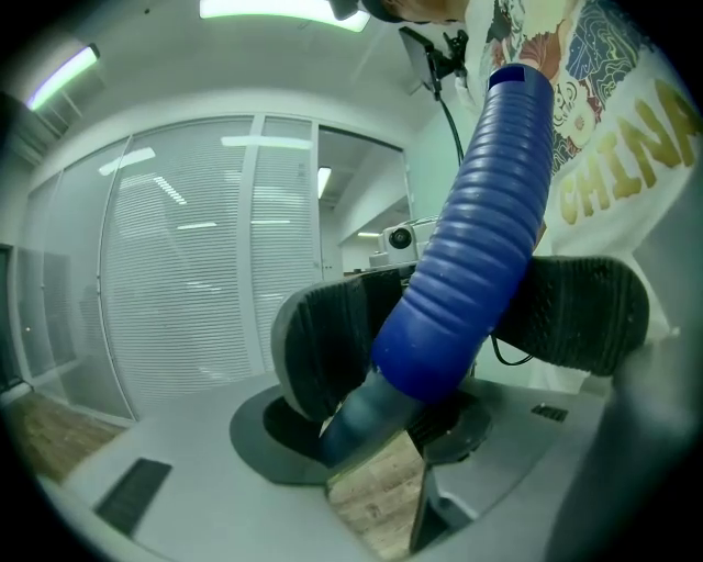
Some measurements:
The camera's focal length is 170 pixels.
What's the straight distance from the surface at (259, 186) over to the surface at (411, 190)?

About 139.0 centimetres

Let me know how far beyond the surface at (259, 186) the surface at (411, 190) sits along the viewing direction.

About 55.4 centimetres

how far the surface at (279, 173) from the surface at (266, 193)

About 19.0 centimetres

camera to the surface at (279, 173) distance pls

About 103.6 centimetres

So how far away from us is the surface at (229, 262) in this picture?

About 91.5 centimetres

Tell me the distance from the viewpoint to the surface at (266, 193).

About 100.5 centimetres

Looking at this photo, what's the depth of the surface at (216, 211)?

About 87.4 centimetres

